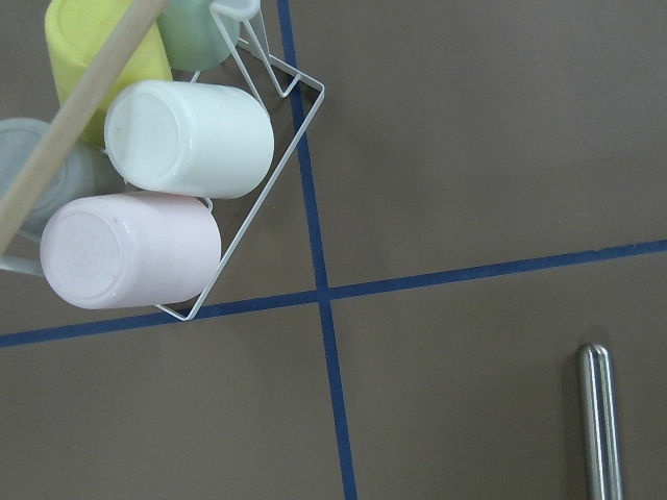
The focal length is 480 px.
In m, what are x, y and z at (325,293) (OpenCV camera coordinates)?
(-0.007, 0.034, 0.403)

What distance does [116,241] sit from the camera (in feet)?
0.80

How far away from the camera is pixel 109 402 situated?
0.39 meters

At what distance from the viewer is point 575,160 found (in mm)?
418

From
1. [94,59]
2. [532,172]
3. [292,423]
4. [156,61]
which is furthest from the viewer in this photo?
[532,172]

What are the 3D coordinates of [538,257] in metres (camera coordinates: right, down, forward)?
(0.172, 0.004, 0.408)

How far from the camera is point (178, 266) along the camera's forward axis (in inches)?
10.88

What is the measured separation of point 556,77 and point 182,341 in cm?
39.3

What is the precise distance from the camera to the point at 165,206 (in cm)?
27.6

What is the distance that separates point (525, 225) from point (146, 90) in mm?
311

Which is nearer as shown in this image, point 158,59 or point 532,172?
point 158,59

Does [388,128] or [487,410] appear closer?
[487,410]

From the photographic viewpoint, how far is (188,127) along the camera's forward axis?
252mm

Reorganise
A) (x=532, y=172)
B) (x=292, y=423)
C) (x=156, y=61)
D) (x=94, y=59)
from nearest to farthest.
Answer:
1. (x=94, y=59)
2. (x=156, y=61)
3. (x=292, y=423)
4. (x=532, y=172)

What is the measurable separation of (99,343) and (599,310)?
41.4 cm

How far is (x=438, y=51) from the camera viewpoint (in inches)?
16.84

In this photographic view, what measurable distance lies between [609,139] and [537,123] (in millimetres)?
64

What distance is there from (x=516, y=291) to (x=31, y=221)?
350 mm

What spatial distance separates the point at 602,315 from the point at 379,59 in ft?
0.95

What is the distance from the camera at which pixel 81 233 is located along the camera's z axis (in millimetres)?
244

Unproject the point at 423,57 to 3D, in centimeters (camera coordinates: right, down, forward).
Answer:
(7.9, -17.2, 42.7)

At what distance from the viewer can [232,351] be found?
39.6cm

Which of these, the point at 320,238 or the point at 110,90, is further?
the point at 320,238
